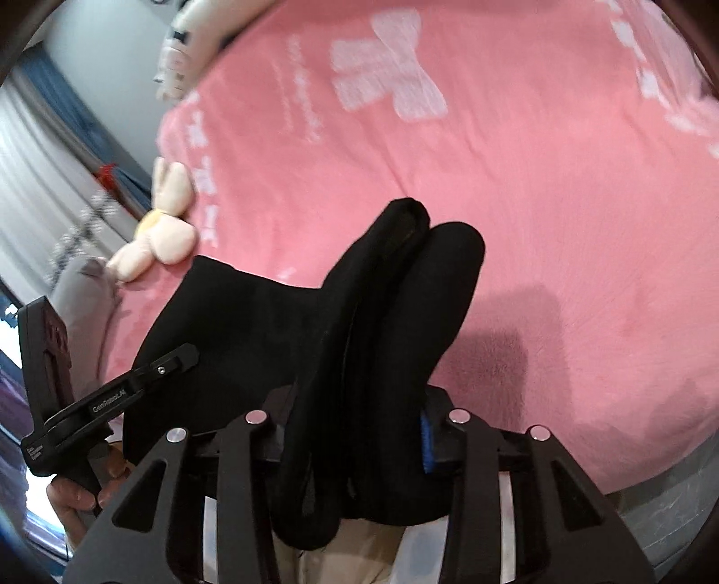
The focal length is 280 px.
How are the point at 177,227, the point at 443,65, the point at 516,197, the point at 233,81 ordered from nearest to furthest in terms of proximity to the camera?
1. the point at 516,197
2. the point at 443,65
3. the point at 233,81
4. the point at 177,227

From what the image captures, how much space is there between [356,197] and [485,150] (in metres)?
0.24

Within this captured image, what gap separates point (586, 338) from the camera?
0.16 m

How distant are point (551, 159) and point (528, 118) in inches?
4.90

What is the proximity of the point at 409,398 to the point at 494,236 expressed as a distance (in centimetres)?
25.0

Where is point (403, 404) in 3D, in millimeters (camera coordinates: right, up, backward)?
(15, -37, -88)

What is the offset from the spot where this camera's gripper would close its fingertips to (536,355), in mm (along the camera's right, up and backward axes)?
(141, -13, -55)

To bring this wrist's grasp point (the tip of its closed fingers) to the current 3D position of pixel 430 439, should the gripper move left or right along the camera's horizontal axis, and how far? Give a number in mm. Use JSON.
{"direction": "right", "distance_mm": 21}

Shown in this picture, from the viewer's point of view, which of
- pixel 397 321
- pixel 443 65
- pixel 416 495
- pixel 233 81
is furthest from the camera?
pixel 233 81

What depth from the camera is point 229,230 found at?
64.5 centimetres

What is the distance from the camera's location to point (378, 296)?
4.02 inches

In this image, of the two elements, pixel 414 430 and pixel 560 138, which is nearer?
pixel 414 430

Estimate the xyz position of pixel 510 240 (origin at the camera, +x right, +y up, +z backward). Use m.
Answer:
(0.162, 0.056, -0.259)

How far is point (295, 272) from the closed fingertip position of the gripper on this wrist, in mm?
338

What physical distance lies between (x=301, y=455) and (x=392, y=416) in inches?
1.29

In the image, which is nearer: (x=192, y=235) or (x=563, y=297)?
(x=563, y=297)

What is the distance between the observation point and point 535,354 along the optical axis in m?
0.18

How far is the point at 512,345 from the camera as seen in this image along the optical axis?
0.662 feet

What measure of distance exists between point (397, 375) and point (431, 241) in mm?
55

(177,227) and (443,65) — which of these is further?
(177,227)

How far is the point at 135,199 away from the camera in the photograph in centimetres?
88.8

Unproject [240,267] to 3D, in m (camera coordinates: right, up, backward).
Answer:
(-0.267, 0.060, -0.591)

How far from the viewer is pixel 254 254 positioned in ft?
1.88

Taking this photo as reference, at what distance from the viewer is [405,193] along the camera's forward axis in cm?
44.6

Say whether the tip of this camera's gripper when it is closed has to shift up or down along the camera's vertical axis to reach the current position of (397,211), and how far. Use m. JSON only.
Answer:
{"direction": "up", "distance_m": 0.068}

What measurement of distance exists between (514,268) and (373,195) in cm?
30.4

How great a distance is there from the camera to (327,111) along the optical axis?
1.599 ft
